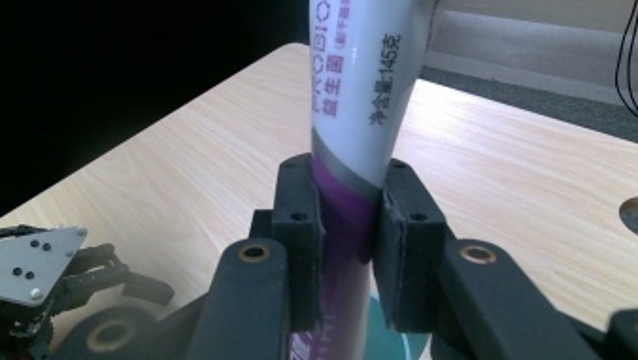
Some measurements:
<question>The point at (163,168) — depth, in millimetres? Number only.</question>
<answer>509</answer>
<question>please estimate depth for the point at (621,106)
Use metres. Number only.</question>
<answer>1.358</answer>
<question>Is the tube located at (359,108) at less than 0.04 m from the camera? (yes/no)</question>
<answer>no</answer>
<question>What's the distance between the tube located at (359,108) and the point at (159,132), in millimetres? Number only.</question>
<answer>547</answer>
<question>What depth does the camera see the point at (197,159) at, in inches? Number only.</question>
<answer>20.1</answer>
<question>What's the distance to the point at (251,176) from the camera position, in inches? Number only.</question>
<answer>18.4</answer>
